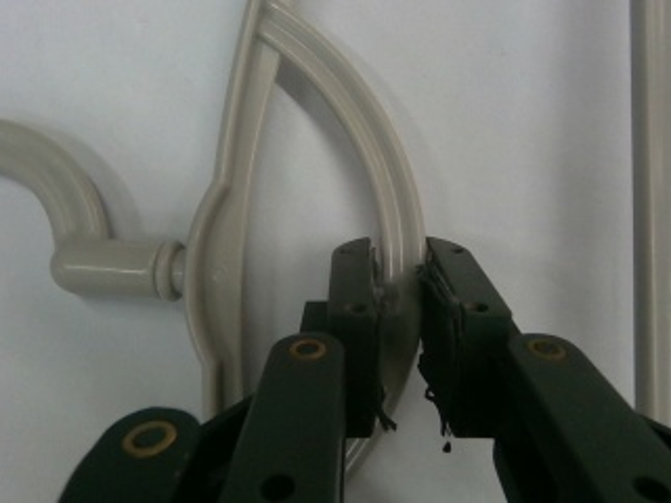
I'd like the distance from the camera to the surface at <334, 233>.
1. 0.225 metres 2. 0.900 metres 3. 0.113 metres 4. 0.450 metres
3
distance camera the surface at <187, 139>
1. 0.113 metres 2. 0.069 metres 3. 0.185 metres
1
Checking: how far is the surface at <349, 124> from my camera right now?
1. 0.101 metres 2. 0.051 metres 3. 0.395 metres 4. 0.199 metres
1
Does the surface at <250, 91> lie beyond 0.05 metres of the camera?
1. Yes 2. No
1
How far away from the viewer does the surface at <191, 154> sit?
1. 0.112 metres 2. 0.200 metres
1
